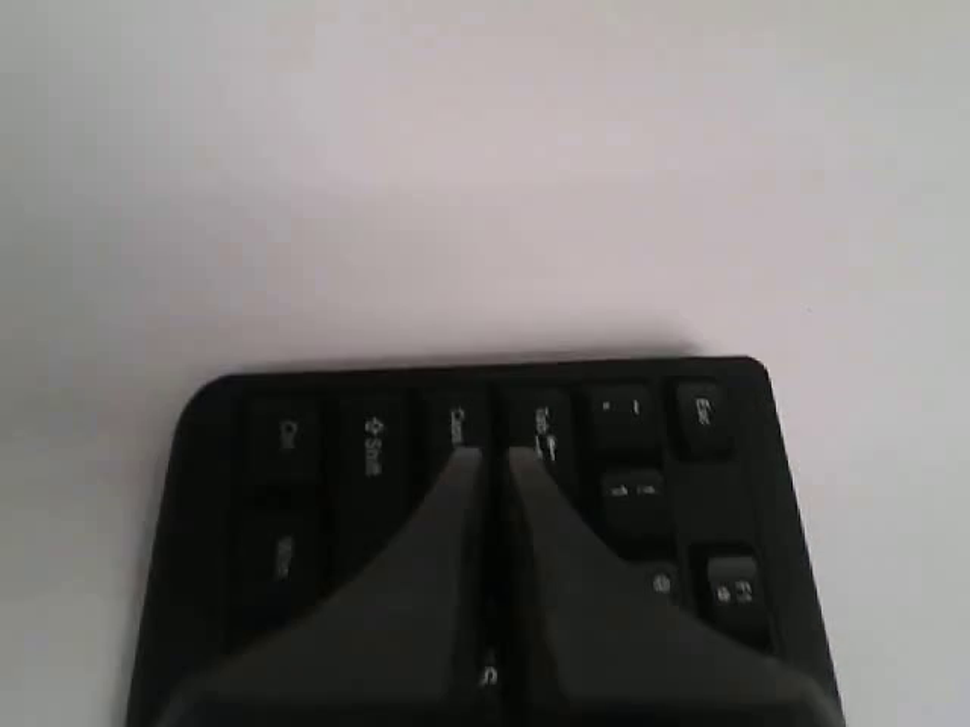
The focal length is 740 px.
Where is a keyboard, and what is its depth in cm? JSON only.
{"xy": [300, 473], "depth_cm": 16.1}
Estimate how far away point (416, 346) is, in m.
0.195
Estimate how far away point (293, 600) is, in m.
0.152
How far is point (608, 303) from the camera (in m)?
0.206
